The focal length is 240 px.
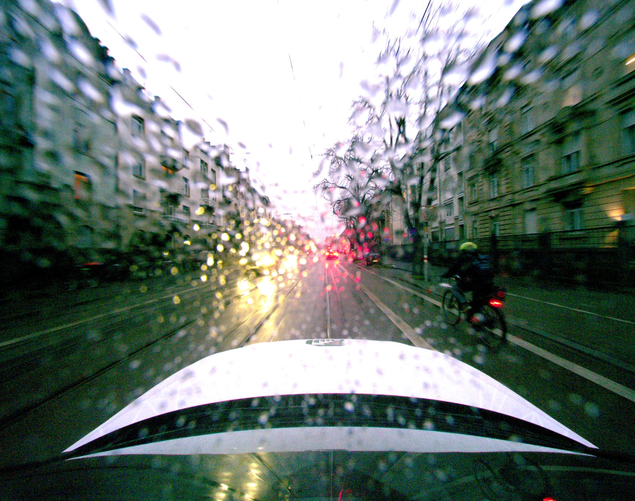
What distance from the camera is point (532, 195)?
17012 mm

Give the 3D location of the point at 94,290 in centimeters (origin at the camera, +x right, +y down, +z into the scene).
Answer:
(-979, 179, 1025)

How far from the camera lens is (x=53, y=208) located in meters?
13.1

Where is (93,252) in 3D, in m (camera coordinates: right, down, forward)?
(-13.70, 0.22, 14.26)

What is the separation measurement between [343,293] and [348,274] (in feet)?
22.5

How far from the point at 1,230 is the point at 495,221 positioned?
3205 centimetres

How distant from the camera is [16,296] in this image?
8346 millimetres

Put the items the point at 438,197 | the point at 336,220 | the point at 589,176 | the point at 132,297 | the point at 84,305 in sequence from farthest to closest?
the point at 336,220
the point at 438,197
the point at 589,176
the point at 132,297
the point at 84,305

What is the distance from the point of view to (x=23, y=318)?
6.51 metres

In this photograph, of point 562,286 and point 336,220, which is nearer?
point 562,286

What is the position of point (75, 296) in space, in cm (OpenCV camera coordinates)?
(-925, 177, 891)

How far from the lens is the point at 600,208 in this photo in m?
12.8

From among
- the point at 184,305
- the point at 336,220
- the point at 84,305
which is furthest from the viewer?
the point at 336,220

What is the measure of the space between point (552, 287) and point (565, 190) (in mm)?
10580

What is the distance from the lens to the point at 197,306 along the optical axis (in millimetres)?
6895

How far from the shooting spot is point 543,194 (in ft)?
52.3

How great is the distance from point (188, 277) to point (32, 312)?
875cm

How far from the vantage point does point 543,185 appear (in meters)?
16.2

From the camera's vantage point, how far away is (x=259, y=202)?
2459 inches

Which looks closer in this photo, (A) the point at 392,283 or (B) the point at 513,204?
(A) the point at 392,283

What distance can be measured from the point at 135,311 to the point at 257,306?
3.24m

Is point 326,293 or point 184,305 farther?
point 326,293

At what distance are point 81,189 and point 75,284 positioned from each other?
46.0 ft
